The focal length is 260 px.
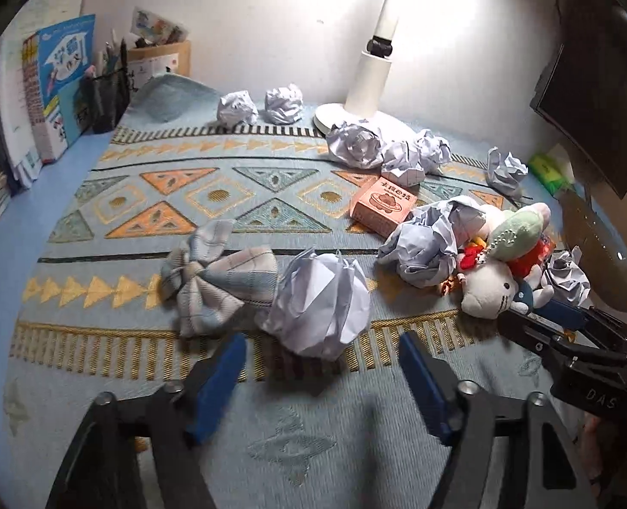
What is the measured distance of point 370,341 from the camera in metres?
0.15

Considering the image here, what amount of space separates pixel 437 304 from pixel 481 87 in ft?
1.59

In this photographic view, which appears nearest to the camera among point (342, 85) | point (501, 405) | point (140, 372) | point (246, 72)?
point (501, 405)

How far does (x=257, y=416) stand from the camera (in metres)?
0.11

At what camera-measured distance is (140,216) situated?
18.3cm

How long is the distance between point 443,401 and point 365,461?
0.07 metres

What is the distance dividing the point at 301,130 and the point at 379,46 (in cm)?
16.9

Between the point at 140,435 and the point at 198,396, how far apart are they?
1.10 inches

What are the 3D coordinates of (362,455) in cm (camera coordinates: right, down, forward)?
(2.5, 10.5, 10.7)

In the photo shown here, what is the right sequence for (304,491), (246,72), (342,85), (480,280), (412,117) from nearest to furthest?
(304,491) < (480,280) < (246,72) < (342,85) < (412,117)

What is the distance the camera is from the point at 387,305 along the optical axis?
17.1 cm

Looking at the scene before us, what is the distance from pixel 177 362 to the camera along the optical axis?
0.403 feet

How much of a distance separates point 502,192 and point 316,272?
0.38 m

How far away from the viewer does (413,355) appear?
0.10 metres

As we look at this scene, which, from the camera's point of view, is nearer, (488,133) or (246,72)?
(246,72)

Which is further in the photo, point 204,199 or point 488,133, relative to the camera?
point 488,133

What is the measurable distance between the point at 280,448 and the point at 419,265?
0.436ft

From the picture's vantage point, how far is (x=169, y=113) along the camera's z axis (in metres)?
0.29

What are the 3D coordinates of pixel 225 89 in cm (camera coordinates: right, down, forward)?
(-14.1, -26.4, 34.5)

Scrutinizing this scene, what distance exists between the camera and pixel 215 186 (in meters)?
0.22

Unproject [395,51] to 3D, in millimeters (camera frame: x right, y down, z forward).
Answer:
(132, -338, 326)

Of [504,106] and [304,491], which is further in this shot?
[504,106]

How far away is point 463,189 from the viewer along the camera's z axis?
30.7 centimetres
